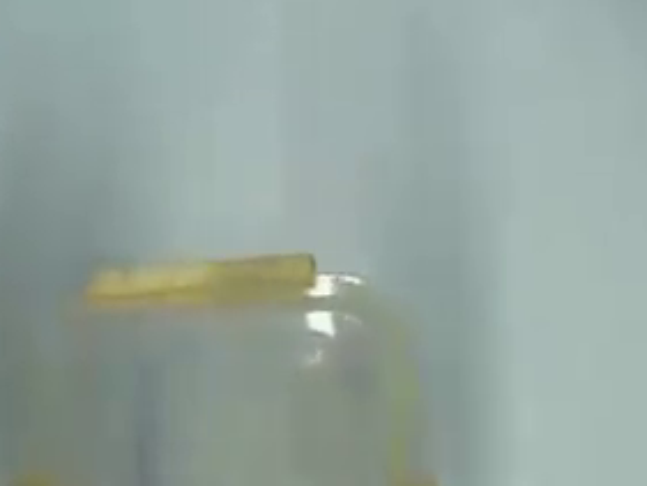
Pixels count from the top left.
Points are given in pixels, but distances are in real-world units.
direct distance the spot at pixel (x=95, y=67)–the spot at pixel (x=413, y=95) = 16.5 cm
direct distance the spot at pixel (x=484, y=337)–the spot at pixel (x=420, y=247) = 4.4 cm
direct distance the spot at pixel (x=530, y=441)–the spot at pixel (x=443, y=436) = 3.8 cm
